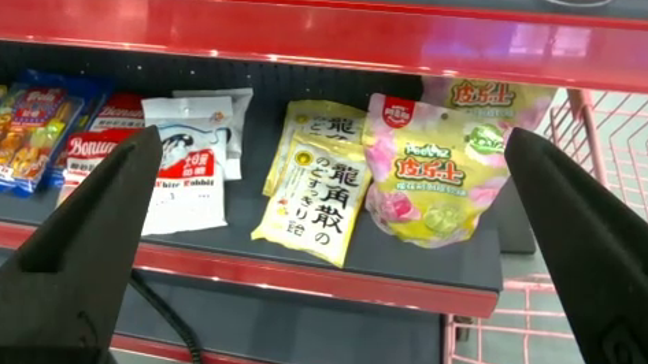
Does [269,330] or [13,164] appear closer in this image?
[13,164]

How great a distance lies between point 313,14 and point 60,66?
2.296 ft

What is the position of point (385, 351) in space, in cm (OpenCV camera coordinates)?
(11.9, 33.2, 92.2)

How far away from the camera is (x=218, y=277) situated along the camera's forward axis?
639 mm

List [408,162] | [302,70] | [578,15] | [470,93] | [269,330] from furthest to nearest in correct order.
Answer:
[269,330], [302,70], [470,93], [408,162], [578,15]

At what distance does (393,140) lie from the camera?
1.745ft

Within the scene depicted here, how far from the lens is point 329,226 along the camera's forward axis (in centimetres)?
62.7

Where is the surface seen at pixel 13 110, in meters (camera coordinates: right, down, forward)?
(-0.518, -0.119, 0.721)

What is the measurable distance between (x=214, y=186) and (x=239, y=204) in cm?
4.5

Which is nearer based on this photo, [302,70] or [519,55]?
[519,55]

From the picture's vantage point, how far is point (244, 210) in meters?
0.66

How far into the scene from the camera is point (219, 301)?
97.0 centimetres

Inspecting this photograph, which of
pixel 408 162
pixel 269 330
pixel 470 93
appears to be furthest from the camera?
pixel 269 330

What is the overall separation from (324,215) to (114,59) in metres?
0.47

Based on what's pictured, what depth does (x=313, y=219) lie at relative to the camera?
62.9 centimetres

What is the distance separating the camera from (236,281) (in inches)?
25.15

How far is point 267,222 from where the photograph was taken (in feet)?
2.07

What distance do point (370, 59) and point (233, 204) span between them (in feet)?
1.44

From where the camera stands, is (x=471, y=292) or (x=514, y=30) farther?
(x=471, y=292)

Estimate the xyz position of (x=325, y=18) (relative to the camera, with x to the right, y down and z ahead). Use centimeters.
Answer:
(0.1, -9.5, 26.0)

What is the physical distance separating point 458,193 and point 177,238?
37.6 centimetres

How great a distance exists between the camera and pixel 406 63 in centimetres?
27.0

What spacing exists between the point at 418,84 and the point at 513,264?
0.66m
